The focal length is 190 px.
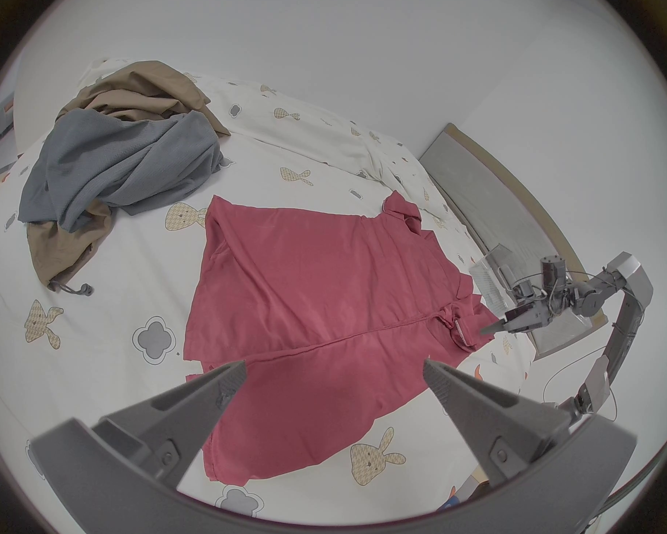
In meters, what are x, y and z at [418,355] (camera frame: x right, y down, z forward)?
(0.134, 0.138, 0.264)

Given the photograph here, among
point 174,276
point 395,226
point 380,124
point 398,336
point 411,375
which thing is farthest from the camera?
point 380,124

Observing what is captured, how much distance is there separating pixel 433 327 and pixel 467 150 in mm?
1264

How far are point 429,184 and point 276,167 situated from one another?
0.690 metres

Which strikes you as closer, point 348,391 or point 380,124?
point 348,391

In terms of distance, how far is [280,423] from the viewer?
0.472ft

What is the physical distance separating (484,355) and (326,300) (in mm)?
450

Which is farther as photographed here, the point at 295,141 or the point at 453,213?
the point at 453,213

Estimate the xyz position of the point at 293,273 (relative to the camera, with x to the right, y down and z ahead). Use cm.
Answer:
(-5.6, 0.9, 26.1)

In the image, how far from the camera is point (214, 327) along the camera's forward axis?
0.559 feet

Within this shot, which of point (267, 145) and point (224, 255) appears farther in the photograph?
point (267, 145)

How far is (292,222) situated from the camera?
0.310m

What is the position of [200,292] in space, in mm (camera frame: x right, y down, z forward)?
(-146, 27, 181)

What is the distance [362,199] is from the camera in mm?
503

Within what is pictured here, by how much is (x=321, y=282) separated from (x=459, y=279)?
43.6 cm

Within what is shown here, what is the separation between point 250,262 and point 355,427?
0.227 meters

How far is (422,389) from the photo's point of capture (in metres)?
0.226

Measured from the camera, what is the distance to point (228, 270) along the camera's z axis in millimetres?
212

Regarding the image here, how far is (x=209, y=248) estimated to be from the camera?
213 millimetres

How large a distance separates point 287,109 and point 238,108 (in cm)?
15.3

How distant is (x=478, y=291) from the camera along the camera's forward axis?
0.562m

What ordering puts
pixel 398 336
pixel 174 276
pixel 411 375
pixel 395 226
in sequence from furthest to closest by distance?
1. pixel 395 226
2. pixel 398 336
3. pixel 411 375
4. pixel 174 276

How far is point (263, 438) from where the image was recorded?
127mm
